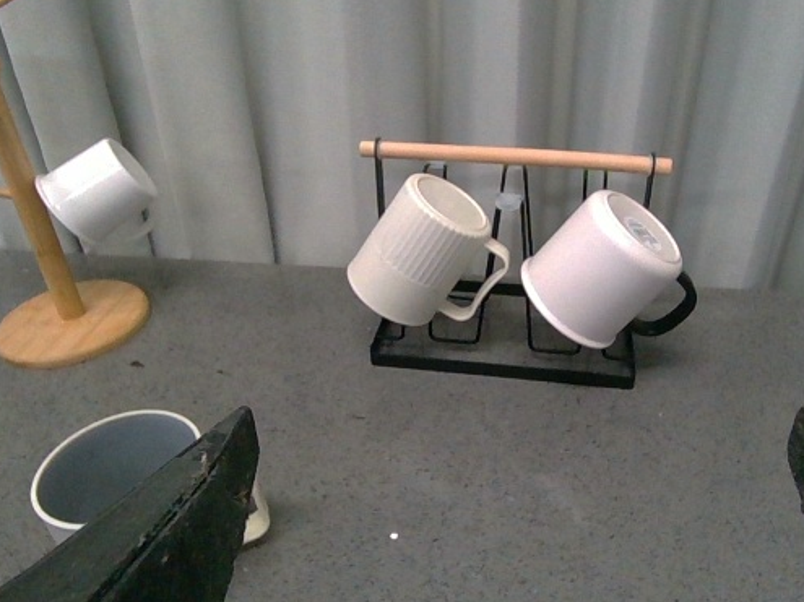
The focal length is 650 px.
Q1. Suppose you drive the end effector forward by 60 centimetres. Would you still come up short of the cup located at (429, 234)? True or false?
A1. False.

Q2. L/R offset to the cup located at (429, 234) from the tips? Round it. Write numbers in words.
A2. Three centimetres to the left.

